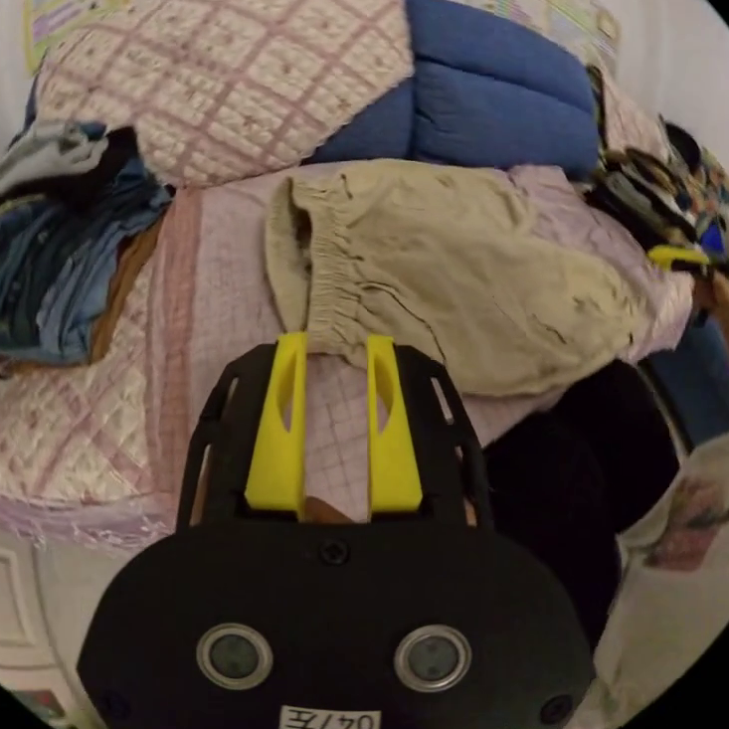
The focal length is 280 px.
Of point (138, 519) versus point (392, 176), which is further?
point (392, 176)

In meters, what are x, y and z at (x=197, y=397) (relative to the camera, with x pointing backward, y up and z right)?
(-0.450, -0.064, -0.300)

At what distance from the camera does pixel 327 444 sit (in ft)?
1.46

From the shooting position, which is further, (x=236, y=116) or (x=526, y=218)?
(x=526, y=218)

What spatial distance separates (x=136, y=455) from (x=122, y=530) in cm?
14.4

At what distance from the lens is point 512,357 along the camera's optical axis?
59.9 cm

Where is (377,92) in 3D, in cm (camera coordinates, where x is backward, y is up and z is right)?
(-76.3, 103.8, 7.6)

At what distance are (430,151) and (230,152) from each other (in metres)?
0.90

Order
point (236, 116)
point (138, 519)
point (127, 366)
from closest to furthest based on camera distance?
point (138, 519), point (127, 366), point (236, 116)

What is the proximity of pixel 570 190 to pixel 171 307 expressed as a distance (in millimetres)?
1995

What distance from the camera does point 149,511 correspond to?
0.36 meters

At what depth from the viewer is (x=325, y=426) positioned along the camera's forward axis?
1.506 feet

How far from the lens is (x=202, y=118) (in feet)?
2.04

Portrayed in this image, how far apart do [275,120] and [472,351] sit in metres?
1.00

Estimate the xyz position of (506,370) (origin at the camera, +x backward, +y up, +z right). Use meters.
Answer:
(-0.583, -0.017, 0.317)

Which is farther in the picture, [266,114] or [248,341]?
[266,114]

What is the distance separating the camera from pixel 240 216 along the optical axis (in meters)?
0.74

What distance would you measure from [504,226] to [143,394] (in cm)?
119.4

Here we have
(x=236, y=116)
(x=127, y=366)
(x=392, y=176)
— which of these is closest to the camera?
(x=127, y=366)

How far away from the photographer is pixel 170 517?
0.37 m

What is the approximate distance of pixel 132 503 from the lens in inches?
13.77

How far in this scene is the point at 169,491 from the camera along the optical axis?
1.250ft

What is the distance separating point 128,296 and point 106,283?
7.9cm
